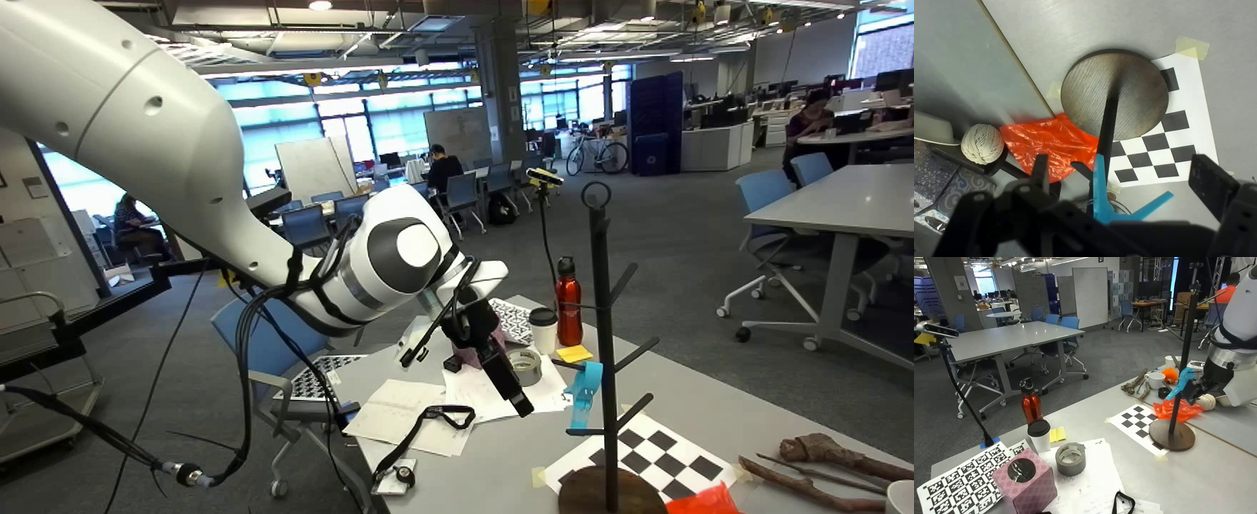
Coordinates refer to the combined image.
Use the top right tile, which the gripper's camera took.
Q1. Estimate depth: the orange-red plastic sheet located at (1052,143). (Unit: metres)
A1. 0.487 m.

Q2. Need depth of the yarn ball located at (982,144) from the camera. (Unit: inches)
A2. 18.6 in.

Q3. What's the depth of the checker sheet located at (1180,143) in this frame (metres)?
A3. 0.468 m.

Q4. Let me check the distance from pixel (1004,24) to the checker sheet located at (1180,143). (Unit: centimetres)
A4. 34.7 cm.

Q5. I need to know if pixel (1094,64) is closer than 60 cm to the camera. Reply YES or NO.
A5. YES.

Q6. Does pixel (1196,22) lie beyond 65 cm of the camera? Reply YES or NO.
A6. NO.

